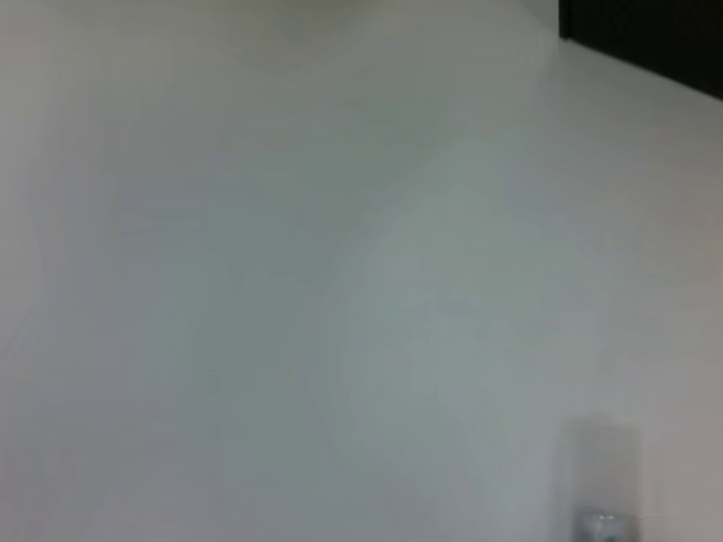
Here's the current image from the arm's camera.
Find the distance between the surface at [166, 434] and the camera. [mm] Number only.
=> 219
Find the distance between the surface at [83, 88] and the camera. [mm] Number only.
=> 259
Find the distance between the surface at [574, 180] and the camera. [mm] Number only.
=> 216
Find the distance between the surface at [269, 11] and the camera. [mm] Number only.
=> 253
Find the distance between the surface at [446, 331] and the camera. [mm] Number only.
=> 211
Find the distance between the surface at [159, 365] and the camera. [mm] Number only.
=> 226
